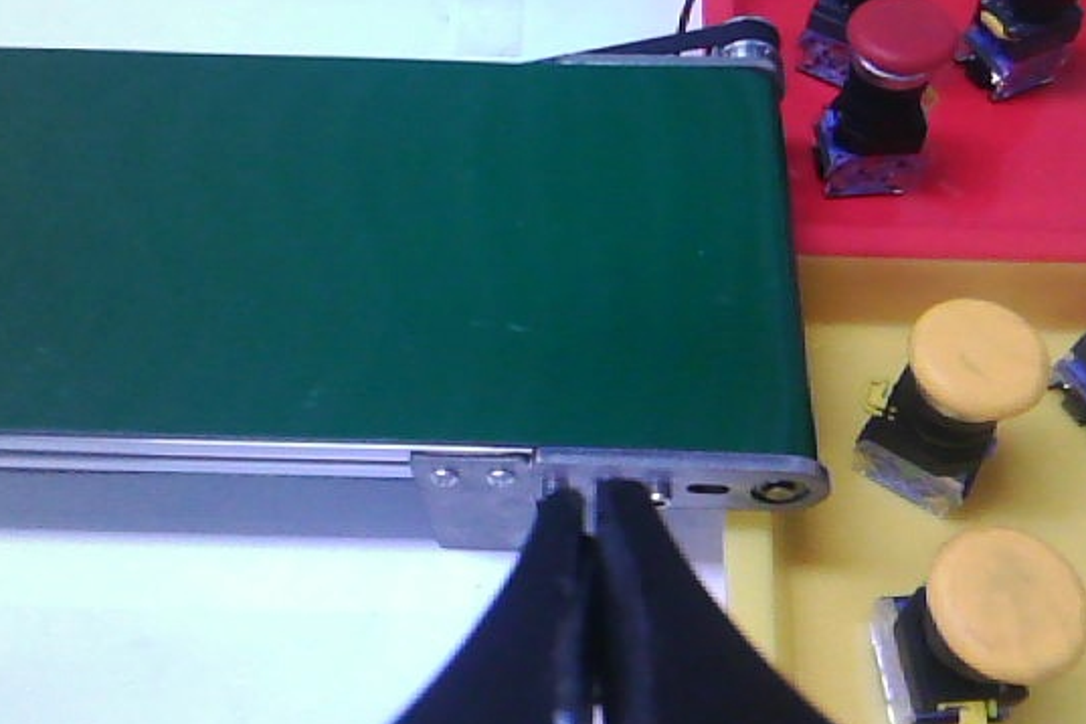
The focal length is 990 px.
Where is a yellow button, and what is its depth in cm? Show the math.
Location: (1008, 599)
Endpoints: (976, 670), (1040, 542)
Apparent size = sqrt((1040 - 976)^2 + (670 - 542)^2) = 143 px
Physical size ≈ 3.6 cm
Depth = focal length * physical size / apparent size = 990 * 3.6 / 143 = 24.9 cm
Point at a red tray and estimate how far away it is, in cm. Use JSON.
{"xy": [1080, 168], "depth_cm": 41.7}
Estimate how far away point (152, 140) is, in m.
0.331
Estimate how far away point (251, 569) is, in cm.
32.3
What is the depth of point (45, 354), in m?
0.286
